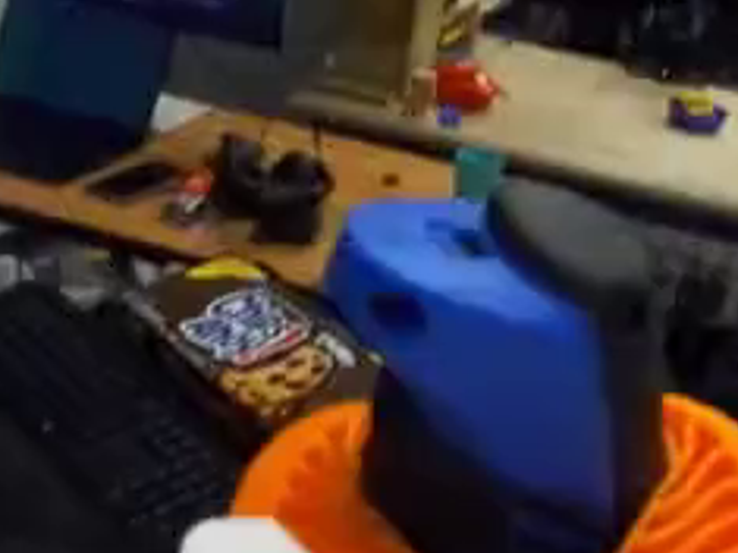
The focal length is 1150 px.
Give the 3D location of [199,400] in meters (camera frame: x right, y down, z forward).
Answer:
(-0.149, 0.111, 1.038)

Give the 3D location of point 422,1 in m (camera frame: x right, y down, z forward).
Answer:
(0.114, -0.560, 2.399)

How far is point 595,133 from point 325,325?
5.142 ft

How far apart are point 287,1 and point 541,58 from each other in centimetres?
125.2

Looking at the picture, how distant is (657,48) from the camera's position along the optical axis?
2.863 m

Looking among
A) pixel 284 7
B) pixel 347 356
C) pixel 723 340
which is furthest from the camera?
pixel 723 340

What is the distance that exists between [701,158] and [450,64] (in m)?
0.641

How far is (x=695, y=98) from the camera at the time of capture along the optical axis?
2698 mm

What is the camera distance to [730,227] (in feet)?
7.208

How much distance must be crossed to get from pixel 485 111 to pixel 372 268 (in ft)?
7.933

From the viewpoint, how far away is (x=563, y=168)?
7.481ft

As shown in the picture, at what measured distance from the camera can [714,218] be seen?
2.207 meters

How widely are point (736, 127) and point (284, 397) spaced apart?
2.002 metres

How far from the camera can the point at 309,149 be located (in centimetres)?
202.9

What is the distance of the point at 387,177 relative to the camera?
6.550 ft

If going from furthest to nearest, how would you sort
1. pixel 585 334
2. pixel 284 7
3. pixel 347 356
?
pixel 284 7 > pixel 347 356 > pixel 585 334

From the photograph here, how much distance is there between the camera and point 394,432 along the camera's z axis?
167 mm

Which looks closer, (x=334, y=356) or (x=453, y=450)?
(x=453, y=450)

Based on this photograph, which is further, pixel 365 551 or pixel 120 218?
pixel 120 218

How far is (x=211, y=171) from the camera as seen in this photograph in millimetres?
1883

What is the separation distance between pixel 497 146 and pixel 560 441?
219.3 centimetres

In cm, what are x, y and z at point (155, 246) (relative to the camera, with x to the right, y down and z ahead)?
(-28.8, -3.9, 162.3)

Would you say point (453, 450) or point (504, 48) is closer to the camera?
point (453, 450)
